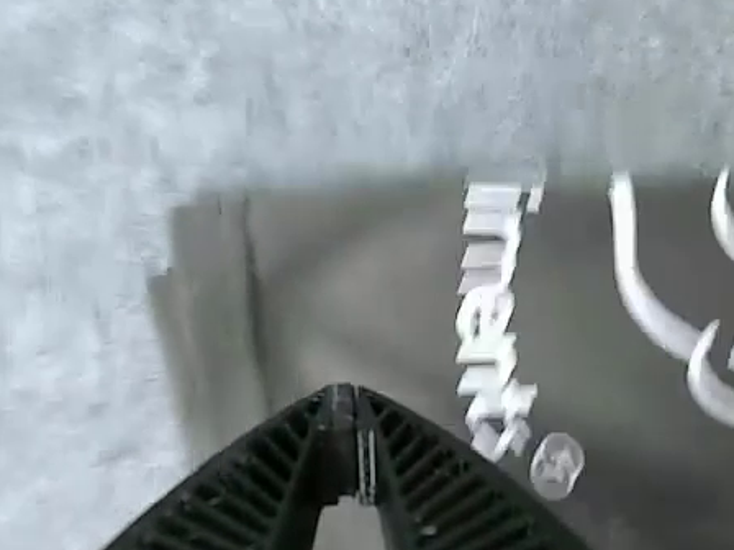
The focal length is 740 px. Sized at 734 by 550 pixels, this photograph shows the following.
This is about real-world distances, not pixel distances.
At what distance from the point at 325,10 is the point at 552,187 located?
6.7cm

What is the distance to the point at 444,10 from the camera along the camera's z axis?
0.554ft

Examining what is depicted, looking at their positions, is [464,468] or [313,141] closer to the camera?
[464,468]

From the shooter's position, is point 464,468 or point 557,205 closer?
point 464,468

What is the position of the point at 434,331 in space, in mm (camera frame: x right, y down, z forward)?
(17, 14, 185)

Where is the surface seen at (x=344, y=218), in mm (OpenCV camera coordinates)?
(-5, -14, 179)

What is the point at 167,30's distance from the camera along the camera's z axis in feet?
0.558

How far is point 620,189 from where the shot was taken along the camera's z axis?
0.177 metres

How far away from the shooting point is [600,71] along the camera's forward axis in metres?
0.171

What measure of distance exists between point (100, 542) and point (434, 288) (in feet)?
0.364

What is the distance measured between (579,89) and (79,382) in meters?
0.140

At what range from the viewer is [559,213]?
17.8cm

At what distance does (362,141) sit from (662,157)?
0.231ft

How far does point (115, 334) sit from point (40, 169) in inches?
1.68

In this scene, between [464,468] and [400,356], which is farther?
[400,356]

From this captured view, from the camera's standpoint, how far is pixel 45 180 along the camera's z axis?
0.582 ft

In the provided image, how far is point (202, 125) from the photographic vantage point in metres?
0.175

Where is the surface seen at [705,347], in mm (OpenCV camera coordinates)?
(84, 18, 185)

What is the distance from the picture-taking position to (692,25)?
0.168 m

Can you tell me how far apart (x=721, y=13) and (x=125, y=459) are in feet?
0.587

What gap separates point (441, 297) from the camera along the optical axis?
0.602 ft
